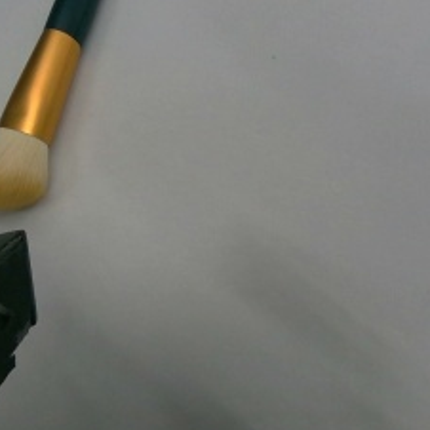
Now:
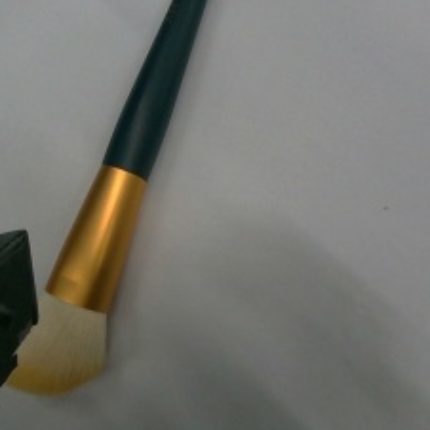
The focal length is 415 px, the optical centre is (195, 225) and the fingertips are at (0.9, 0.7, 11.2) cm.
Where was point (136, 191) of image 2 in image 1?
[73, 52]
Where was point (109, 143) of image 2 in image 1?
[51, 9]
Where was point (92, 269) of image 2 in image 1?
[37, 108]
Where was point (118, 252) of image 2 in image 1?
[58, 97]
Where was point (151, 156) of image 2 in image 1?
[85, 24]
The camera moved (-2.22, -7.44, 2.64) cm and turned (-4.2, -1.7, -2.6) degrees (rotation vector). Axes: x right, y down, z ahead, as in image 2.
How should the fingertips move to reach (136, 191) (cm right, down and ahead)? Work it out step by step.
Match in image 1: (73, 52)
Lens distortion: small
With the camera's turn undone = (73, 52) rotated by (4.2, 1.7, 2.6) degrees = (91, 11)
Disparity in y = 11 - 191 = -180 px
Pixels from centre = 11 - 225 = -214 px
Depth = (focal length * move down - pixels from centre * move ahead) / disparity = (415 * (-7.44) - (-214) * 2.64) / (-180) = (-3087.6 - (-564.96)) / (-180) = -2522.64 / (-180) = 14.0 cm
Right of the camera = (x - centre x) * depth / focal length = (136 - 195) * 14.0 / 415 = -2.0 cm
Down from the camera = (y - centre y) * depth / focal length = (191 - 225) * 14.0 / 415 = -1.1 cm
Offset = (right, down, depth) - fingertips = (-2.0, -1.1, 14.0) - (0.9, 0.7, 11.2) = (-2.9, -1.8, 2.8) cm
Would closing now pinch that exact spot? no
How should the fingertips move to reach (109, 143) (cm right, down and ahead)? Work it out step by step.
Match in image 1: (51, 9)
Lens distortion: small
With the camera's turn undone = (51, 9) rotated by (4.2, 1.7, 2.6) degrees = (70, -35)
Disparity in y = -35 - 143 = -178 px
Pixels from centre = -35 - 225 = -260 px
Depth = (focal length * move down - pixels from centre * move ahead) / disparity = (415 * (-7.44) - (-260) * 2.64) / (-178) = (-3087.6 - (-686.4)) / (-178) = -2401.2 / (-178) = 13.5 cm
Right of the camera = (x - centre x) * depth / focal length = (109 - 195) * 13.5 / 415 = -2.8 cm
Down from the camera = (y - centre y) * depth / focal length = (143 - 225) * 13.5 / 415 = -2.7 cm
Offset = (right, down, depth) - fingertips = (-2.8, -2.7, 13.5) - (0.9, 0.7, 11.2) = (-3.7, -3.4, 2.3) cm
Would closing now pinch that exact spot? no
